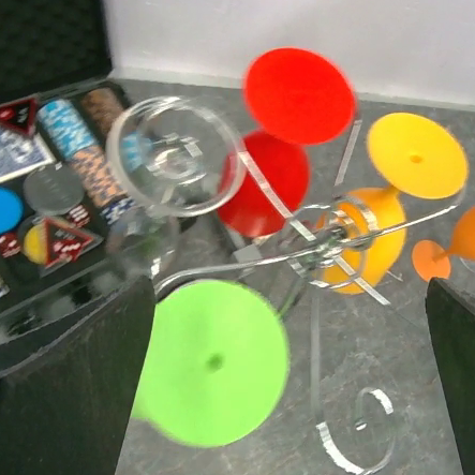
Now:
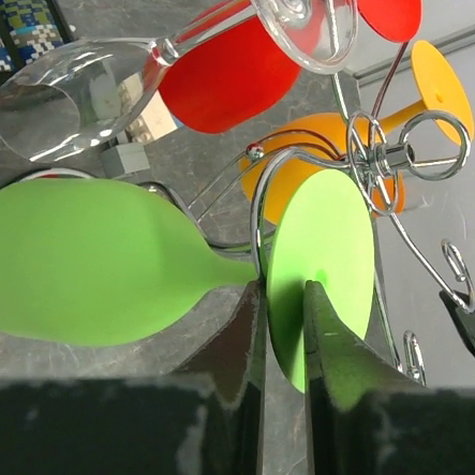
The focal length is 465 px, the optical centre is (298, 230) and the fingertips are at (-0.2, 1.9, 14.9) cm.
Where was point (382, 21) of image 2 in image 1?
[302, 134]
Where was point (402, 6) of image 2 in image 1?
[330, 111]
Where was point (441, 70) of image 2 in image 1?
[421, 132]
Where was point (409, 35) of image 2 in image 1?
[334, 134]
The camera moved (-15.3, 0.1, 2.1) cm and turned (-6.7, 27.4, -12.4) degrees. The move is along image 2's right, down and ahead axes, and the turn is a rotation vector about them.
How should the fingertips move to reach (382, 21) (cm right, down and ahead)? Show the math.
Match in image 1: (302, 134)
Lens distortion: small
Corrected for the turn = (302, 134) rotated by (6.7, -27.4, 12.4) degrees = (92, 38)
Disparity in x = 92 - 382 = -290 px
Pixels from centre = 92 - 298 = -206 px
Depth = (focal length * move right - pixels from centre * move ahead) / disparity = (465 * (-15.3) - (-206) * 2.1) / (-290) = (-7114.5 - (-432.6)) / (-290) = -6681.9 / (-290) = 23.0 cm
Right of the camera = (x - centre x) * depth / focal length = (382 - 298) * 23.0 / 465 = 4.2 cm
Down from the camera = (y - centre y) * depth / focal length = (21 - 230) * 23.0 / 465 = -10.3 cm
Offset = (right, down, depth) - fingertips = (4.2, -10.3, 23.0) - (-0.2, 1.9, 14.9) = (4.4, -12.2, 8.1) cm
Would the fingertips close on that exact spot? no
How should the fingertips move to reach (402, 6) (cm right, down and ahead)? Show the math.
Match in image 1: (330, 111)
Lens distortion: small
Corrected for the turn = (330, 111) rotated by (6.7, -27.4, 12.4) degrees = (130, 24)
Disparity in x = 130 - 402 = -272 px
Pixels from centre = 130 - 298 = -168 px
Depth = (focal length * move right - pixels from centre * move ahead) / disparity = (465 * (-15.3) - (-168) * 2.1) / (-272) = (-7114.5 - (-352.8)) / (-272) = -6761.7 / (-272) = 24.9 cm
Right of the camera = (x - centre x) * depth / focal length = (402 - 298) * 24.9 / 465 = 5.6 cm
Down from the camera = (y - centre y) * depth / focal length = (6 - 230) * 24.9 / 465 = -12.0 cm
Offset = (right, down, depth) - fingertips = (5.6, -12.0, 24.9) - (-0.2, 1.9, 14.9) = (5.8, -13.9, 10.0) cm
Would the fingertips close on that exact spot? no
